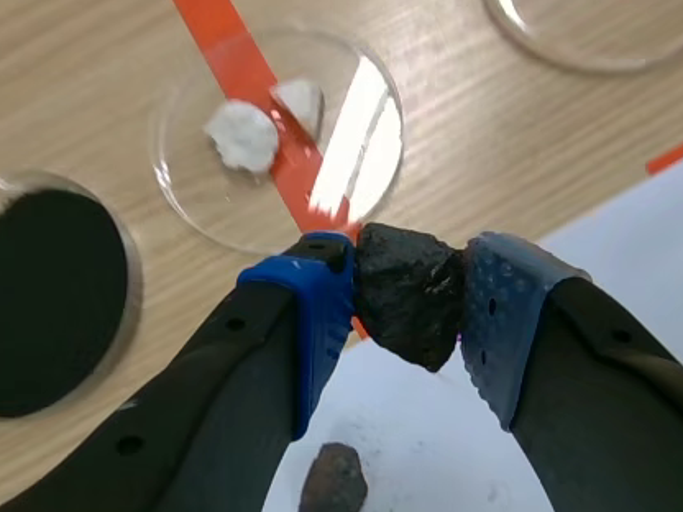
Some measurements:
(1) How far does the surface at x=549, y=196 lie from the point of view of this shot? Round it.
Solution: 0.22 meters
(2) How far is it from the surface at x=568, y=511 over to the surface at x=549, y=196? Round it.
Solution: 0.13 meters
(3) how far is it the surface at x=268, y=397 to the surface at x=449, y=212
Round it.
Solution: 0.13 meters
